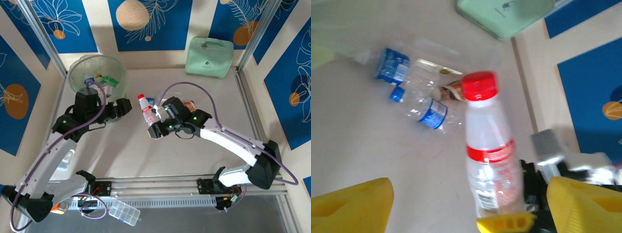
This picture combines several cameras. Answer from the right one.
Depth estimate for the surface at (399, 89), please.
It's roughly 366 millimetres from the lens.
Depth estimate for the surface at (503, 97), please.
It's roughly 673 millimetres from the lens.
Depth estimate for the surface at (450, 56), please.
It's roughly 476 millimetres from the lens.
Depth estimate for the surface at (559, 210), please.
It's roughly 83 millimetres from the lens.
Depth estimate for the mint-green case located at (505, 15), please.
It's roughly 615 millimetres from the lens.
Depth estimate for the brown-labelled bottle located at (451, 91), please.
It's roughly 453 millimetres from the lens.
